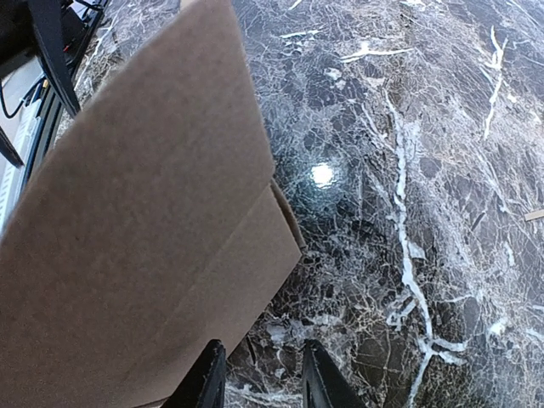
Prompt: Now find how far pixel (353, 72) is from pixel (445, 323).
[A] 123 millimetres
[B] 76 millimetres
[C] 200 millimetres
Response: [C]

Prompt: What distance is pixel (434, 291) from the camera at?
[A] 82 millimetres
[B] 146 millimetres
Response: [B]

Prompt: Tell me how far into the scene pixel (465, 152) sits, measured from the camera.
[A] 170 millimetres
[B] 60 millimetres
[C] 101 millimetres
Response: [A]

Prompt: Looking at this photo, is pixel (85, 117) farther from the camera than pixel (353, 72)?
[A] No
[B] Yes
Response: [A]

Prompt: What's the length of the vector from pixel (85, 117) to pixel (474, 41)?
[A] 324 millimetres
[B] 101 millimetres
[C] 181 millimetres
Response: [A]

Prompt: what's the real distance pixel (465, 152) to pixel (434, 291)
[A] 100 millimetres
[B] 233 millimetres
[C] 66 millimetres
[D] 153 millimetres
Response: [A]

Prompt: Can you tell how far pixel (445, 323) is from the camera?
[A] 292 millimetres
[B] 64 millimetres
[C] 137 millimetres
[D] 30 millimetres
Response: [C]

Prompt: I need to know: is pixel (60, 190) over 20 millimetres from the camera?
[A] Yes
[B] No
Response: [A]

